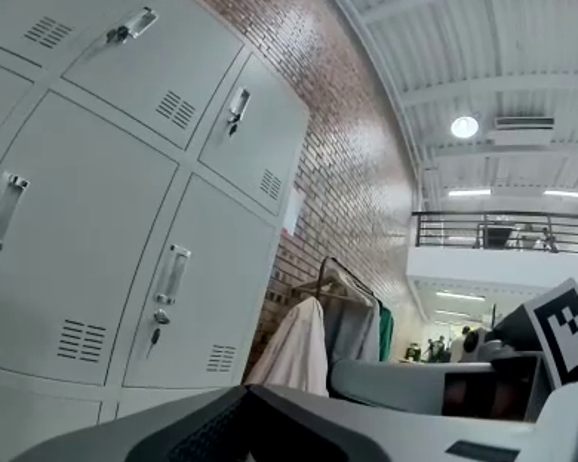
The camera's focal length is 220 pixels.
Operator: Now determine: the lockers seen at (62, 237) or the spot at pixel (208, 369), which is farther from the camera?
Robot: spot at pixel (208, 369)
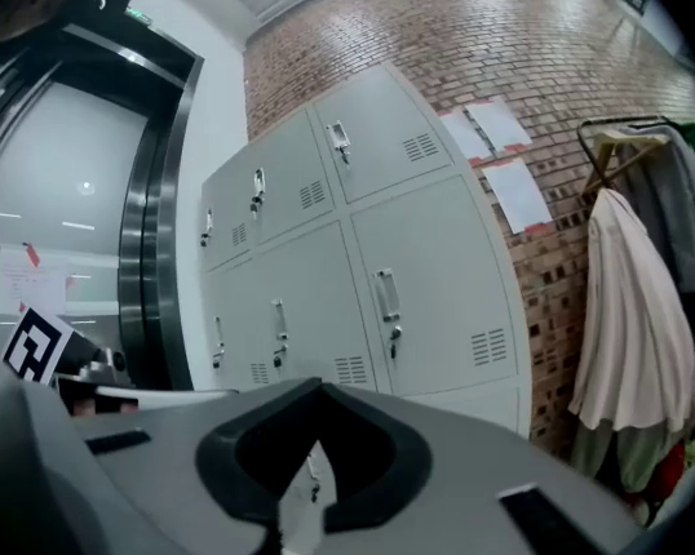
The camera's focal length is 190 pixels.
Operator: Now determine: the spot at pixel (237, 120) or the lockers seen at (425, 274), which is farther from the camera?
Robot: spot at pixel (237, 120)
